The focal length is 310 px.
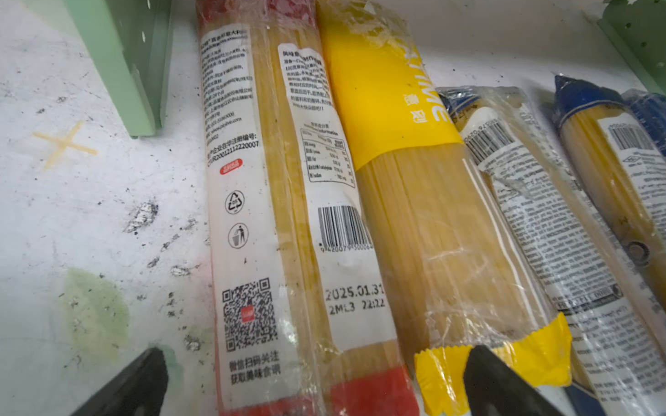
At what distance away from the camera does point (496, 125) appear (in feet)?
0.690

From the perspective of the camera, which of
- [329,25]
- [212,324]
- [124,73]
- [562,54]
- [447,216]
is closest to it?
[124,73]

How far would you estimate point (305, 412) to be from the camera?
11.5cm

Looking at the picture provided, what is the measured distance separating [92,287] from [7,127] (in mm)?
99

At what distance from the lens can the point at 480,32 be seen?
31.2cm

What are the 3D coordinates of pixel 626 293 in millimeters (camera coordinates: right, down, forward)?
(156, 42, 176)

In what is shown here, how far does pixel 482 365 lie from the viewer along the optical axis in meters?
0.095

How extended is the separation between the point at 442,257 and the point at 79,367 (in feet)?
0.548

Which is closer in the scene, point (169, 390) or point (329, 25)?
point (169, 390)

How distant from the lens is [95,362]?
129mm

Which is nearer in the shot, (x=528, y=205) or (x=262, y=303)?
(x=262, y=303)

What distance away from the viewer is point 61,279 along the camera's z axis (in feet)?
0.446

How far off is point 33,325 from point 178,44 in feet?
0.569

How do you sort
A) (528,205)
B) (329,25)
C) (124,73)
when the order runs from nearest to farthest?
(124,73), (528,205), (329,25)

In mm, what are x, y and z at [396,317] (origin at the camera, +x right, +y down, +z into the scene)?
(32, 52, 163)

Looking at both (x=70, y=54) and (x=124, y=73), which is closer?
(x=124, y=73)

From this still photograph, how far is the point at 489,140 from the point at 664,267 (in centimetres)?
12.8

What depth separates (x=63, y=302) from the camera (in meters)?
0.133

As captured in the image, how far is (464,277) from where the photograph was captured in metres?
0.153

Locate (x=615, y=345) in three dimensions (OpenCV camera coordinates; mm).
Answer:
(141, 64, 165)

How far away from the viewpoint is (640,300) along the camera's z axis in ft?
0.599

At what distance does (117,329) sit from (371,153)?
0.495 feet

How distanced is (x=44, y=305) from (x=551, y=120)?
37.3 cm
